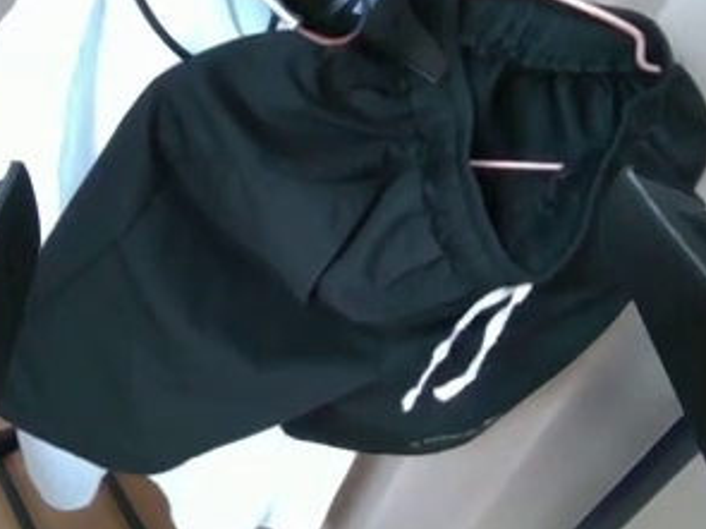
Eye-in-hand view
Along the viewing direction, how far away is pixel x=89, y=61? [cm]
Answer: I'd estimate 61 cm.
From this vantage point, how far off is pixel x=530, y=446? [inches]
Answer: The depth is 38 in.
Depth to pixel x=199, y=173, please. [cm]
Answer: About 49 cm.
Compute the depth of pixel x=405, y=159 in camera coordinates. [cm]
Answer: Maybe 50 cm.
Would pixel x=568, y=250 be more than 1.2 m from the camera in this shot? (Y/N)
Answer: N
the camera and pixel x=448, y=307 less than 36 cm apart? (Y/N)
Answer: N
